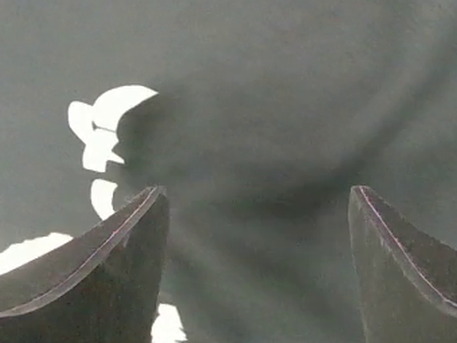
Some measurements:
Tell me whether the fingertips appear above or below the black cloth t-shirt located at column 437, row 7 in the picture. Below
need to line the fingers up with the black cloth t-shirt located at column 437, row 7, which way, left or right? Right
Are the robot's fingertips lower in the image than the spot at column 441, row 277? Nope
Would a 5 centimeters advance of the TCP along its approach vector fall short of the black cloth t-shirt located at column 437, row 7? Yep
